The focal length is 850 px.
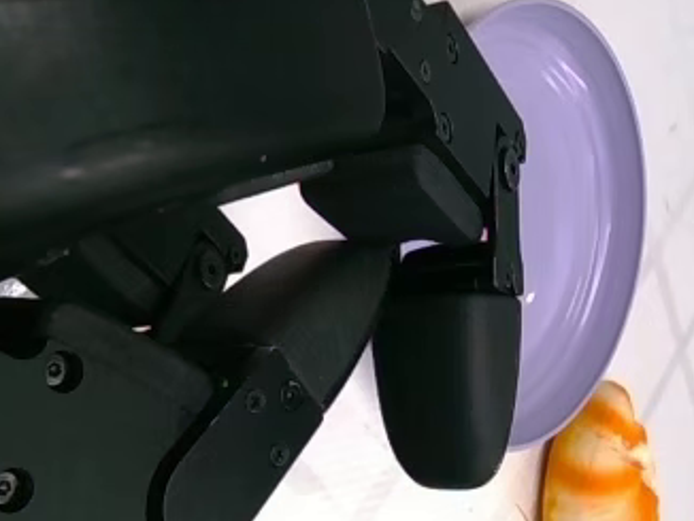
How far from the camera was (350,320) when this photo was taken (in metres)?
0.129

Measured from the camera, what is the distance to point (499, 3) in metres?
0.395

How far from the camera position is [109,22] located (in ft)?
0.227

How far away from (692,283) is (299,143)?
56.1cm

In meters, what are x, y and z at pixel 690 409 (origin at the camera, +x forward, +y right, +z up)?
(0.607, 0.257, -0.111)

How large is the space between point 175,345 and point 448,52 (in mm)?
60

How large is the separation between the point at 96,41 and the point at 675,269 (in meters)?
0.550

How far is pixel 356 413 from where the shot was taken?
1.131ft

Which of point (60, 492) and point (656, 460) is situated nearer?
point (60, 492)

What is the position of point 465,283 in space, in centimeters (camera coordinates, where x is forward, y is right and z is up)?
(14.6, 2.1, -0.4)

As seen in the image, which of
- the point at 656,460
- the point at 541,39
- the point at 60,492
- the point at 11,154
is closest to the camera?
the point at 11,154

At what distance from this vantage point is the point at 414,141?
0.128 m

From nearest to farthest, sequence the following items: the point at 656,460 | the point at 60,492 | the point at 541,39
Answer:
the point at 60,492, the point at 541,39, the point at 656,460

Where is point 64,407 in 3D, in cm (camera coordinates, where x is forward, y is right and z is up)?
(8.8, -2.9, -1.5)

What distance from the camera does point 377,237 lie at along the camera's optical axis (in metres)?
0.139

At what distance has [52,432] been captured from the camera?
0.086 m

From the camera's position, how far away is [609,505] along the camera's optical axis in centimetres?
43.6

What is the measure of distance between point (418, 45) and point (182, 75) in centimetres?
5.8

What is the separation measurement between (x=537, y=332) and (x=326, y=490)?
15.5 cm

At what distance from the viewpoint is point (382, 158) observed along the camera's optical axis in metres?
0.127

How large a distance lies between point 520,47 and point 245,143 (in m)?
0.338

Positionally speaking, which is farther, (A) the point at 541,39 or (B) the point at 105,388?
(A) the point at 541,39

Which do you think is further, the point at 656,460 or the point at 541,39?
the point at 656,460
